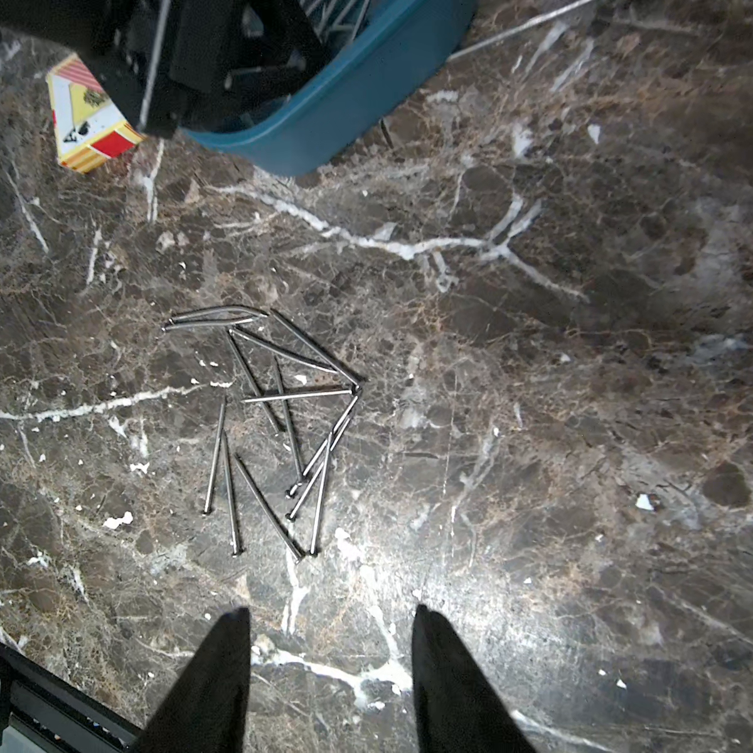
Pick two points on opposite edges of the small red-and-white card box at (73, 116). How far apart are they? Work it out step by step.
Real size ≈ 6.8 cm
Edges: (48, 86), (109, 160)
Apparent size = √((109 - 48)² + (160 - 86)²) = 96 px
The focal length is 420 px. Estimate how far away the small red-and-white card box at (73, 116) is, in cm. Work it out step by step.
Distance = focal length × real size / apparent size = 420 × 6.8 / 96 = 29.8 cm
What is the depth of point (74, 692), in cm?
33.7
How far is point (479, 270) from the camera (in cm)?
21.3
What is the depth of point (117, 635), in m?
0.317
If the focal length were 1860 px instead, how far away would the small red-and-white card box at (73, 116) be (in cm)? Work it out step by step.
Distance = focal length × real size / apparent size = 1860 × 6.8 / 96 = 131.8 cm
